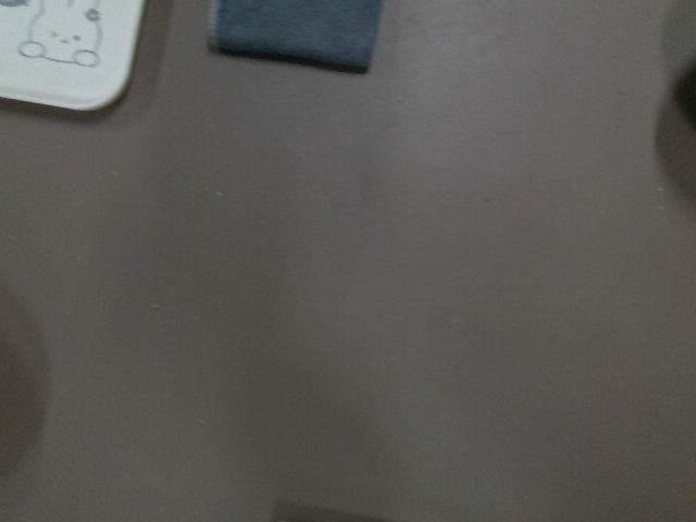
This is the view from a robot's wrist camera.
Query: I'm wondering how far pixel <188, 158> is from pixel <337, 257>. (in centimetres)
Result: 13.4 cm
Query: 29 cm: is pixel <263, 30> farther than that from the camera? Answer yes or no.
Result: yes
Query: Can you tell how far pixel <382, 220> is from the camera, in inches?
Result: I'd say 14.9 in.
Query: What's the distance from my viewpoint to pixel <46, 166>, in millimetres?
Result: Pixel <46, 166> sits about 373 mm away.
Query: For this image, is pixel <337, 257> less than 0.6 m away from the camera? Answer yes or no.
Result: yes
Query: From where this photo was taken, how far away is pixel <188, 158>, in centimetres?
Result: It's roughly 37.6 cm from the lens.
